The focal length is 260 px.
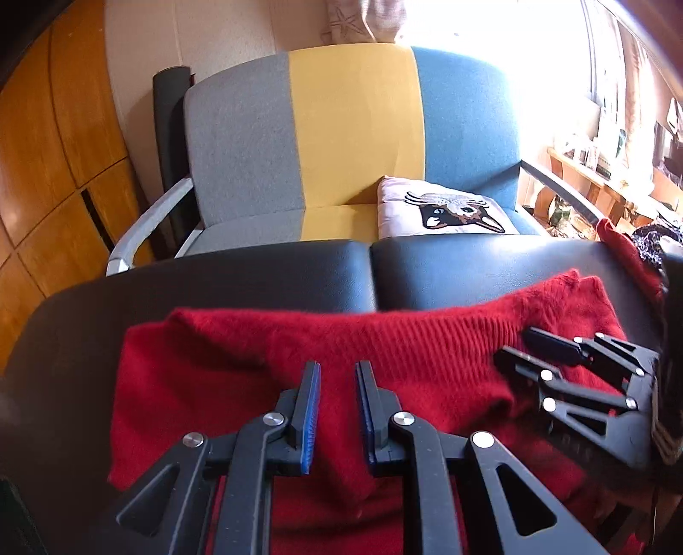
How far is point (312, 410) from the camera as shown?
0.09 metres

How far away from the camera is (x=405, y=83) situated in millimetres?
559

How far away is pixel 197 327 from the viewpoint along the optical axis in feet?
0.58

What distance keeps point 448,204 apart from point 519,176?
378mm

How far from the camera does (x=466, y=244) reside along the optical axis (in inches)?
11.86

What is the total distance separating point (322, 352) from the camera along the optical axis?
0.530ft

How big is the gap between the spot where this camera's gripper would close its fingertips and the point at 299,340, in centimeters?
4.4

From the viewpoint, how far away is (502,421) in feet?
0.41

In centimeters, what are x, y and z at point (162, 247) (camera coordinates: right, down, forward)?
(-90.2, -25.8, 113.8)

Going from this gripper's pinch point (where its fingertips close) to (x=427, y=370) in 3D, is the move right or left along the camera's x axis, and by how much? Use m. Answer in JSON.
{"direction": "right", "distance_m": 0.057}

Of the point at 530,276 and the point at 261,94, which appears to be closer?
the point at 530,276

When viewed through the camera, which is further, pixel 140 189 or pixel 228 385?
pixel 140 189

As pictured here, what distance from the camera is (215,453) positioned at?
0.07 meters

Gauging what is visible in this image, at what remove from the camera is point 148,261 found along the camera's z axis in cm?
104.4

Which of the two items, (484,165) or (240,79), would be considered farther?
(484,165)

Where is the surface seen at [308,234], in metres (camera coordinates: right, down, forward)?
(-0.074, -0.168, 0.688)

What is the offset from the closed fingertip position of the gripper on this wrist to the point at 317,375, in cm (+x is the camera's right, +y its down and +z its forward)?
(-0.8, -0.1, -2.0)

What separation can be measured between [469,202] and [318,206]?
456 millimetres

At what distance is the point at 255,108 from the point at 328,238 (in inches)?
18.52

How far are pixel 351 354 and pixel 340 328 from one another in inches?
0.78

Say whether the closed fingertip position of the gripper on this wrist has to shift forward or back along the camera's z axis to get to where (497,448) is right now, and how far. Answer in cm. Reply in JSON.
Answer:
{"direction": "back", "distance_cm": 7.2}

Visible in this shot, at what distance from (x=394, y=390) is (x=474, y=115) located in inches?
33.91

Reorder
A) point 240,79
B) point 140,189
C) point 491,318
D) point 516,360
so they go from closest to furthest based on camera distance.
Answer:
point 516,360, point 491,318, point 240,79, point 140,189

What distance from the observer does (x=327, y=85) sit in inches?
22.63

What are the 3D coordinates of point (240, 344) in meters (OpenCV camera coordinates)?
(-0.066, 0.033, 0.171)

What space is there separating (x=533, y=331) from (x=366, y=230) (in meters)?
0.55

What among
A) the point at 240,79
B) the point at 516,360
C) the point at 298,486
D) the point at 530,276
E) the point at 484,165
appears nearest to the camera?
the point at 298,486
